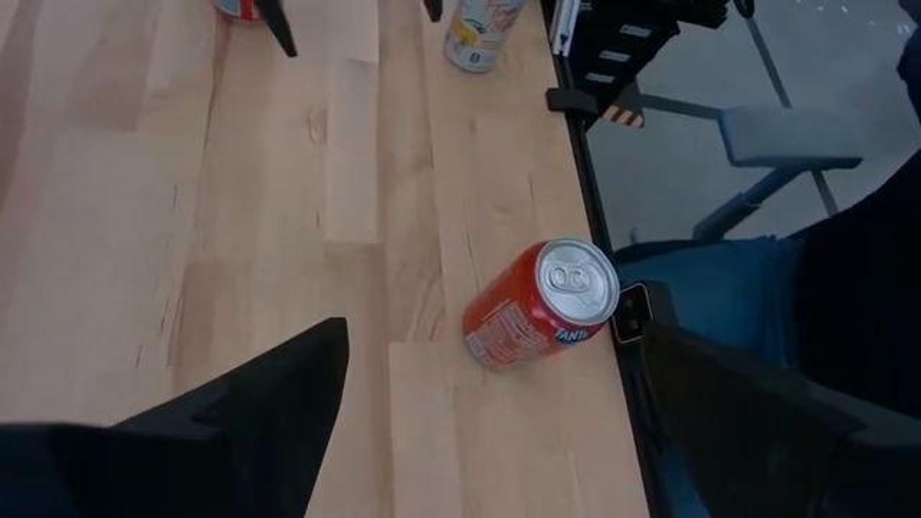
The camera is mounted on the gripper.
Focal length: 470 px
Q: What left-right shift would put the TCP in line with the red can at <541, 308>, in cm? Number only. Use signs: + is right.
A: 3.3
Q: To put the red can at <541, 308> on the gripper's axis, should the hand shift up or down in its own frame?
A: down
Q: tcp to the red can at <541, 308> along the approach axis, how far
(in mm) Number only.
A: 142
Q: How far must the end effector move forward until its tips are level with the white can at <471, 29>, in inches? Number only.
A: 15.0
